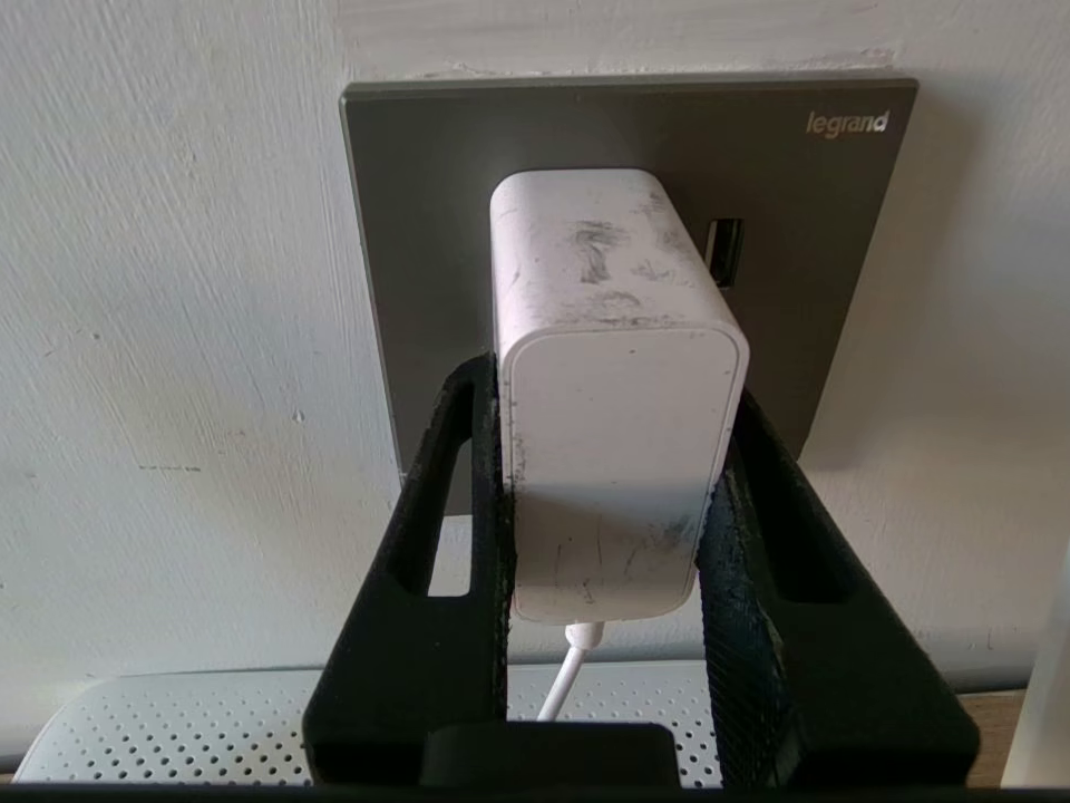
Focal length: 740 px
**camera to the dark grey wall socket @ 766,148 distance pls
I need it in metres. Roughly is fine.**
0.11 m.

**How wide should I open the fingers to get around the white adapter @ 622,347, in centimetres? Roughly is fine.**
3 cm.

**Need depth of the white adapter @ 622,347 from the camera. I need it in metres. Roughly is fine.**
0.08 m.

